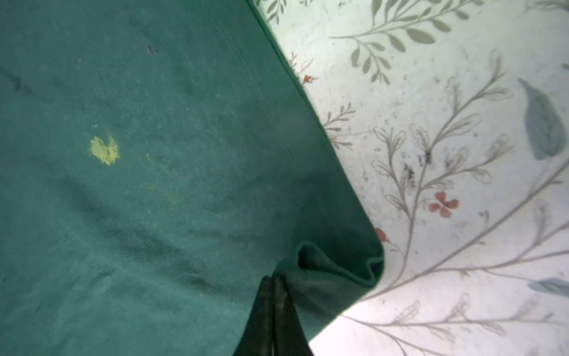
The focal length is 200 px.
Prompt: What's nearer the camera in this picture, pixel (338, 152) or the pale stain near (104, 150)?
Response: pixel (338, 152)

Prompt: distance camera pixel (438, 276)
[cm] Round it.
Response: 10

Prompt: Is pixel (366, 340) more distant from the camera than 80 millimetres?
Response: yes

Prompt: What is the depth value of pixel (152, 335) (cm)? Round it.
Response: 13

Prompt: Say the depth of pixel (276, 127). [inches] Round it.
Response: 5

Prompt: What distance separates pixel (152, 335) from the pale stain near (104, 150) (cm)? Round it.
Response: 12

